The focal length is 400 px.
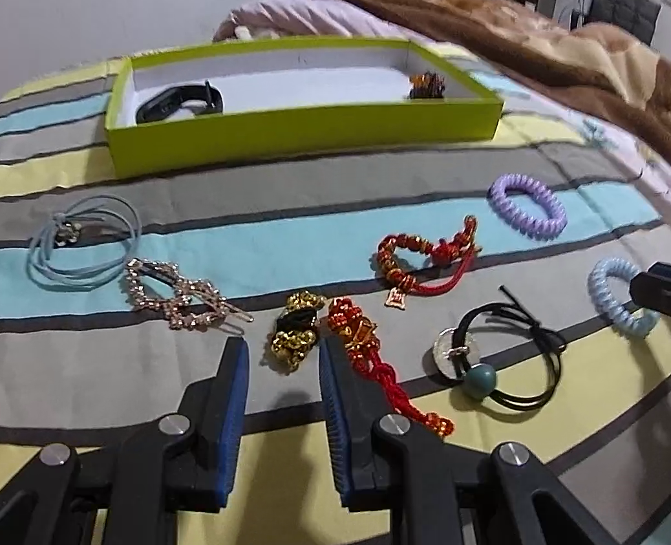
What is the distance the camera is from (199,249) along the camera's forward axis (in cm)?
17.6

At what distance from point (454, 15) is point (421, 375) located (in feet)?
2.545

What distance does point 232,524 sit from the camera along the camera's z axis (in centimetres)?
10.2

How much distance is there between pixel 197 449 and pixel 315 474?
5.8 centimetres

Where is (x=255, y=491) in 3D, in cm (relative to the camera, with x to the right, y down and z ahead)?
(-2.3, 7.0, 11.1)

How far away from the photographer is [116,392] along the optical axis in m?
0.125

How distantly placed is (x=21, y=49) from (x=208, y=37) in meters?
0.674

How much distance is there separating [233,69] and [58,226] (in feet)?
0.737

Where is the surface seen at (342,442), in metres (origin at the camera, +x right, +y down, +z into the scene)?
(0.002, 0.036, 0.079)

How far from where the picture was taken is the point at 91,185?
0.199m

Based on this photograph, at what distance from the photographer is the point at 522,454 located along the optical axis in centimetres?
7.1

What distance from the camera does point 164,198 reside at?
0.197m

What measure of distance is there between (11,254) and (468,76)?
1.158 feet

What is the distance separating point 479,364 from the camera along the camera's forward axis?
0.467 ft

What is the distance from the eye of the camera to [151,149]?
0.199 m

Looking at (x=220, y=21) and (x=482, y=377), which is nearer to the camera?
(x=482, y=377)

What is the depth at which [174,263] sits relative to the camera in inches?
6.66

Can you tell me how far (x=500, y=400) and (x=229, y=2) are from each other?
1.505 meters

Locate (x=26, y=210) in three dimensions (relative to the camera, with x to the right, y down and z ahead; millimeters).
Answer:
(-179, -34, 178)

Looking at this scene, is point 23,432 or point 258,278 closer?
point 23,432

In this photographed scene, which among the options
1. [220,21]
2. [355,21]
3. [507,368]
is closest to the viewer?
[507,368]

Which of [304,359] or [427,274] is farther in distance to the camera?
[427,274]

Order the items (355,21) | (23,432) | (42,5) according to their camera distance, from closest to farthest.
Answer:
(23,432) → (355,21) → (42,5)
